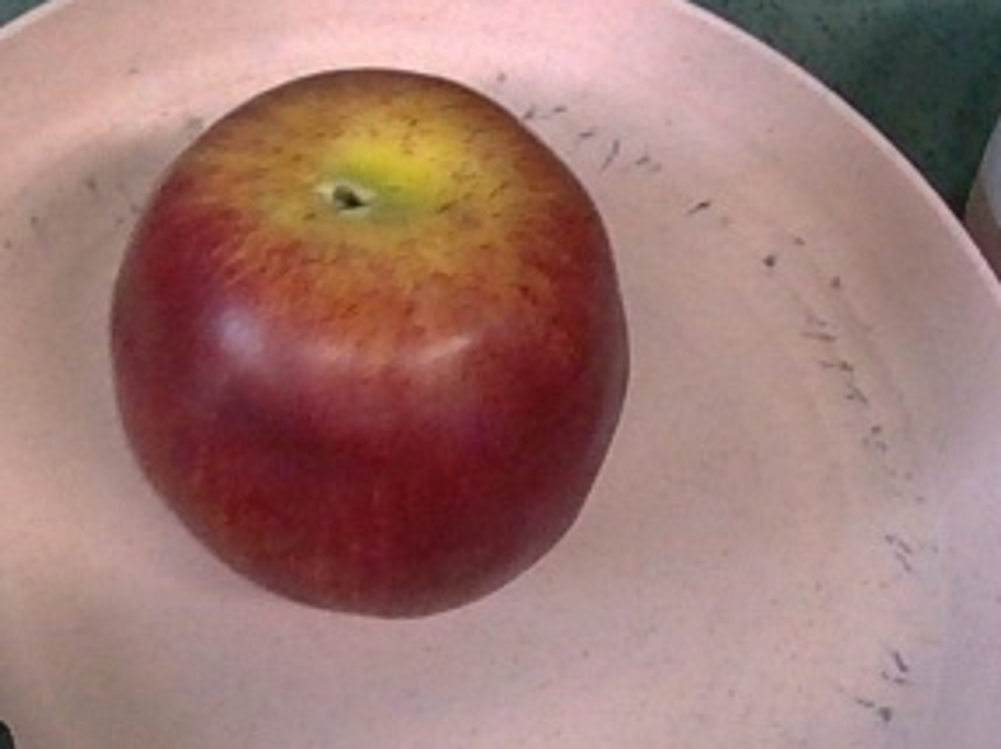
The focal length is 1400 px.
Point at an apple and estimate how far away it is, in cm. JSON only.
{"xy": [365, 292], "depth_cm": 18.4}
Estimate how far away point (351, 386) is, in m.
0.18
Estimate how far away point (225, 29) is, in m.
0.27
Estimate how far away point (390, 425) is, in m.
0.18
